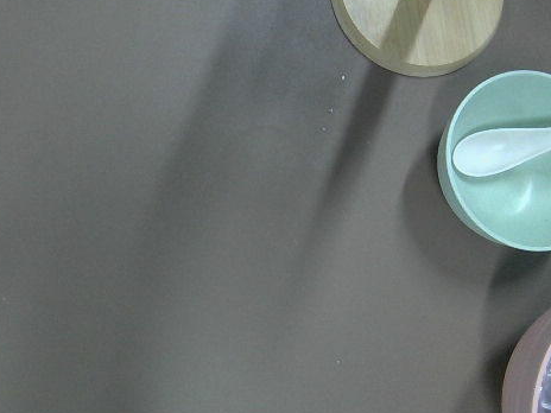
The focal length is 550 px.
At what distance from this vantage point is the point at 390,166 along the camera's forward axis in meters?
0.453

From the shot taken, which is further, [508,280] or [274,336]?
[508,280]

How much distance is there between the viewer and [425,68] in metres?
0.465

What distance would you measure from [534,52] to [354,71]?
0.164 m

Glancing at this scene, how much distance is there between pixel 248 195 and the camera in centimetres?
43.0

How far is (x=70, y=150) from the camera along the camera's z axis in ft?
1.353

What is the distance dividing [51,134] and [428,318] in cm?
32.6

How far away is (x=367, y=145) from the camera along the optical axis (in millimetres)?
453

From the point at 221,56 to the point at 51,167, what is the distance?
0.159 metres

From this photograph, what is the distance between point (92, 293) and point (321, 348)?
0.179m

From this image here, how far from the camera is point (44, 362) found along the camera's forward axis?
1.273ft

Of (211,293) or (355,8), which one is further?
(355,8)

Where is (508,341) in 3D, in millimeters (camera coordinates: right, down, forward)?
(188, 109, 449)

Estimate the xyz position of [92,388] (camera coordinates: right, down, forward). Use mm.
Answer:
(-134, 133, 391)

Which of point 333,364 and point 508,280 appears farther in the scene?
point 508,280

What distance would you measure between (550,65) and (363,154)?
189 millimetres

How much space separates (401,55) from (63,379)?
36.6 centimetres

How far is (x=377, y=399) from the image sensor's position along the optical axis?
1.393 feet

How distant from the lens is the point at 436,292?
444 mm

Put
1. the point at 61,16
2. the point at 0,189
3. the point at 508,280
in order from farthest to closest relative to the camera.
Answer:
the point at 508,280 > the point at 61,16 > the point at 0,189

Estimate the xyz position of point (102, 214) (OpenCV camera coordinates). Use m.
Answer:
(-0.131, 0.006, 0.410)

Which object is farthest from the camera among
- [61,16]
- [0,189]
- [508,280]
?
[508,280]

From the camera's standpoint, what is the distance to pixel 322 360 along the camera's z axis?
42.2 cm
